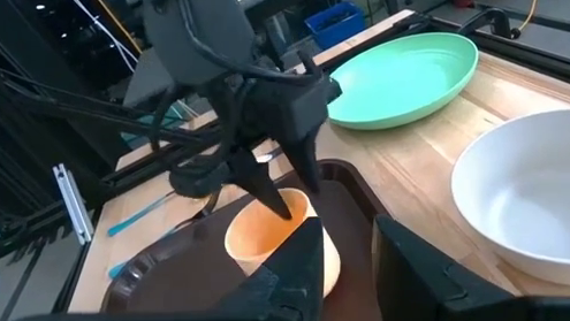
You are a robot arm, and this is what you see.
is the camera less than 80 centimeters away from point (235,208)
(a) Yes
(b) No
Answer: (a)
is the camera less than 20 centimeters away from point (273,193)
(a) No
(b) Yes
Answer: (a)
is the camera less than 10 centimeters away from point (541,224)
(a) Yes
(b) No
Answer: (b)
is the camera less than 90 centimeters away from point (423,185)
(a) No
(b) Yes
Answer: (b)
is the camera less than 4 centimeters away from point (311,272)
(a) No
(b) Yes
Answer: (a)
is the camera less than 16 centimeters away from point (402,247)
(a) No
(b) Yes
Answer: (b)
